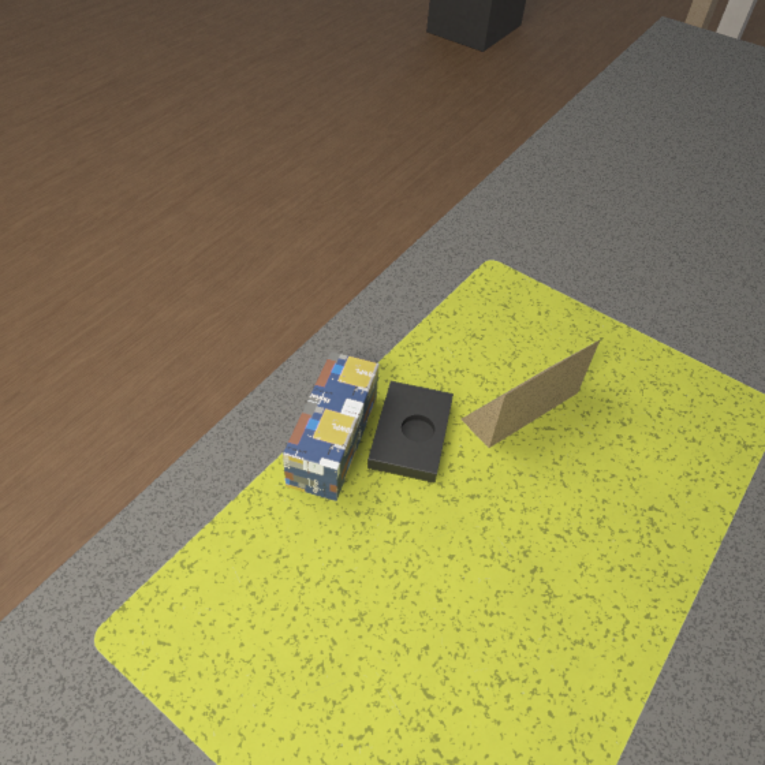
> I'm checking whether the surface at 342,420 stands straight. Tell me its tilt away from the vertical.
around 90 deg
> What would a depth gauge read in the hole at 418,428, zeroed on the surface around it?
around 0.8 centimetres
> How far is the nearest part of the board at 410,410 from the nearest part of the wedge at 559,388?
around 1.2 centimetres
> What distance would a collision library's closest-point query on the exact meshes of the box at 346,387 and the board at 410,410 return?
around 1.0 centimetres
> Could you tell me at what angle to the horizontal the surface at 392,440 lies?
around 0 deg
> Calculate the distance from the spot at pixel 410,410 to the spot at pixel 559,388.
around 14.9 centimetres
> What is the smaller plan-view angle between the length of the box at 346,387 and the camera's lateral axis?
around 74 deg
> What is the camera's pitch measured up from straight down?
around 40 deg
